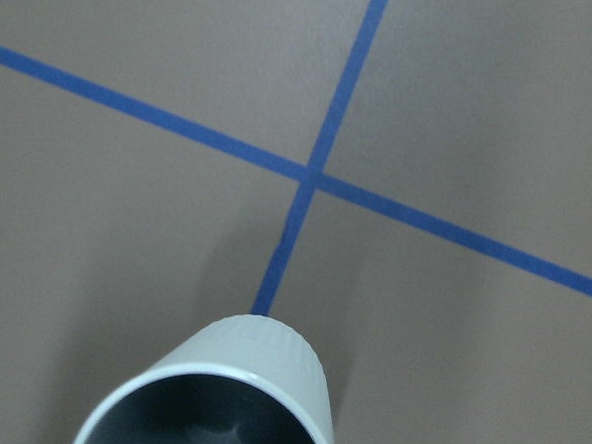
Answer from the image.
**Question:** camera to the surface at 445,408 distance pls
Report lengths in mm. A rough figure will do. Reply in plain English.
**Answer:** The camera is separated from the surface at 445,408 by 270 millimetres.

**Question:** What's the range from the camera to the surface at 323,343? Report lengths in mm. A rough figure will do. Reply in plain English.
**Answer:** The z-distance from the camera to the surface at 323,343 is 271 millimetres.

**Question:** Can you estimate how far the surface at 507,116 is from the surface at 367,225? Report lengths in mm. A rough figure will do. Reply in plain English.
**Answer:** Between the surface at 367,225 and the surface at 507,116, the distance is 112 millimetres.

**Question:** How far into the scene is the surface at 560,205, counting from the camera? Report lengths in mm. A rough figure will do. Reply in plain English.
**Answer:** The range from the camera to the surface at 560,205 is 286 millimetres.

